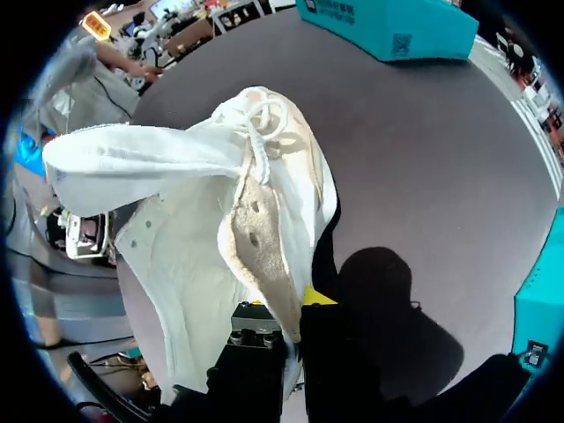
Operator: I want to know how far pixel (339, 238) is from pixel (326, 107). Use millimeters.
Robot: About 159 millimeters.
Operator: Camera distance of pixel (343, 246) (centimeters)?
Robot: About 16.5 centimeters.
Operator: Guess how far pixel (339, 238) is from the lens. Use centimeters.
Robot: About 16.8 centimeters.
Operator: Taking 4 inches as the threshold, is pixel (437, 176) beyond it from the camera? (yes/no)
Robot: Yes.
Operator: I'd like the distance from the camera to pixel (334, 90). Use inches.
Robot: About 8.1 inches.
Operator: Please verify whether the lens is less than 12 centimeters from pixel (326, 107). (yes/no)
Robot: No.
